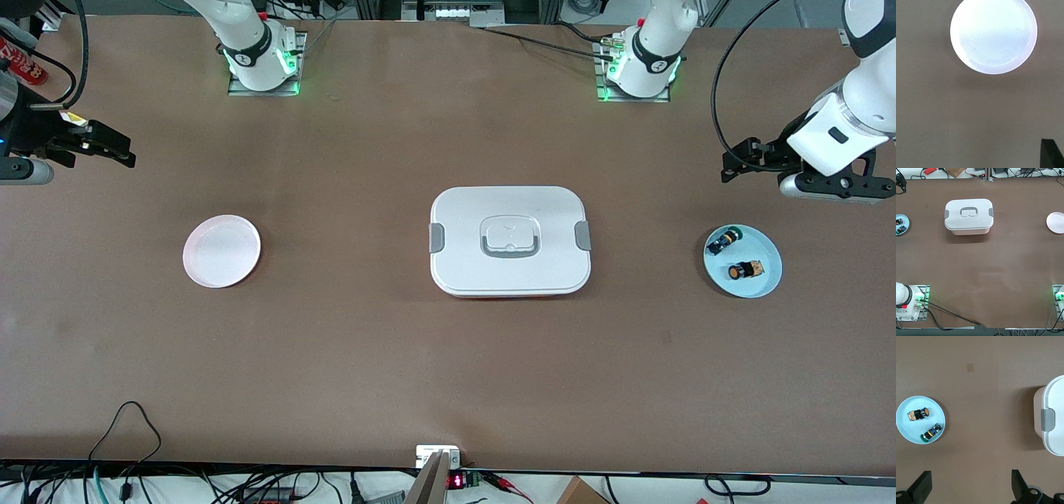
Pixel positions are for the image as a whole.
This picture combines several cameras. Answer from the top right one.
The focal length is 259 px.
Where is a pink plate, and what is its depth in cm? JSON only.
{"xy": [993, 30], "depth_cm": 56.5}
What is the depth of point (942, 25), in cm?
56.6
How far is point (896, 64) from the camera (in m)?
0.588
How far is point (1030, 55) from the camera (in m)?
0.577
